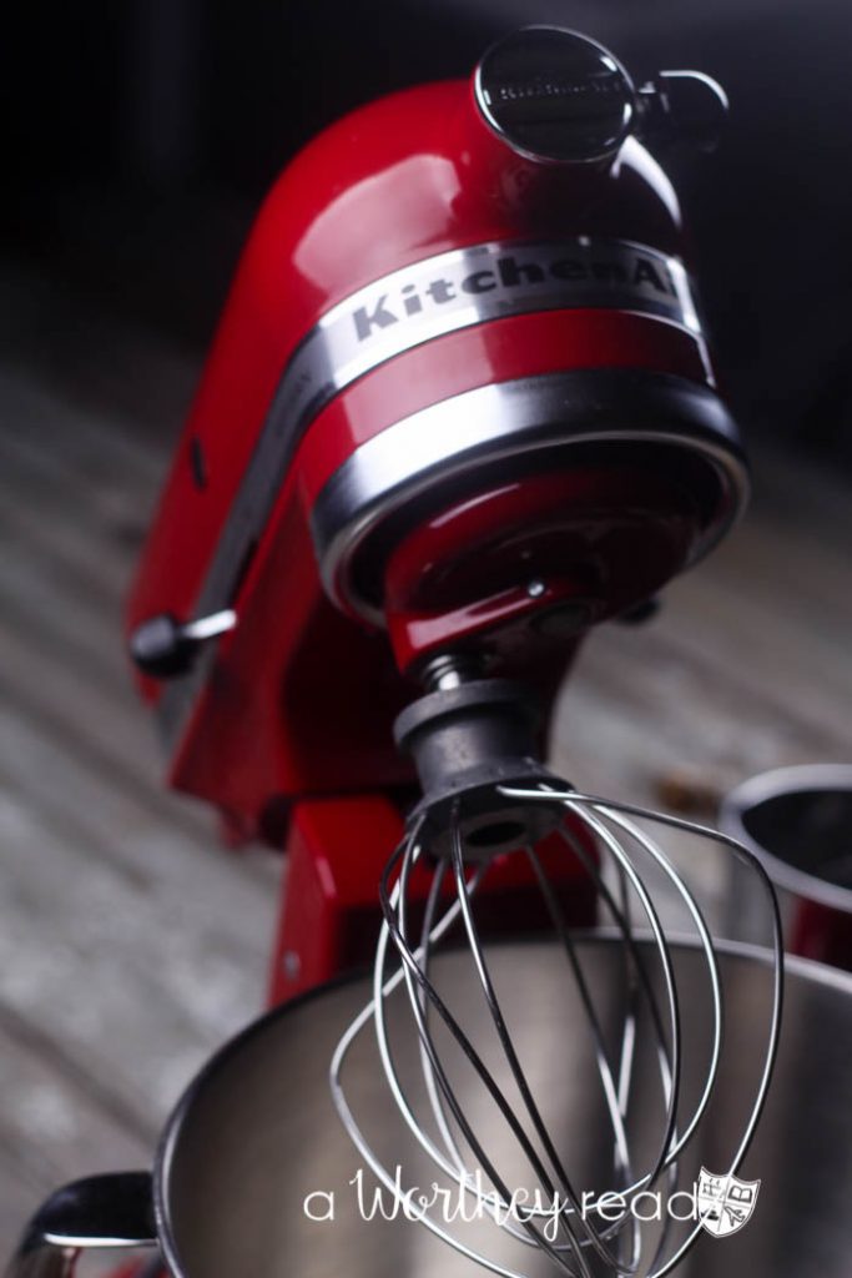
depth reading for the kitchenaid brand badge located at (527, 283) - 27.2 inches
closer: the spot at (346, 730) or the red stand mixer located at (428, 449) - the red stand mixer located at (428, 449)
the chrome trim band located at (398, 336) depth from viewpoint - 27.6 inches
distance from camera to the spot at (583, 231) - 27.8 inches
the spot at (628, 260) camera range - 27.8 inches
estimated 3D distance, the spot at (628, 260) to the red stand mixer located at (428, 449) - 3.3 inches
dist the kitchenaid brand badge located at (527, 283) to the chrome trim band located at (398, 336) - 1.6 inches
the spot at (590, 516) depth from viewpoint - 27.1 inches
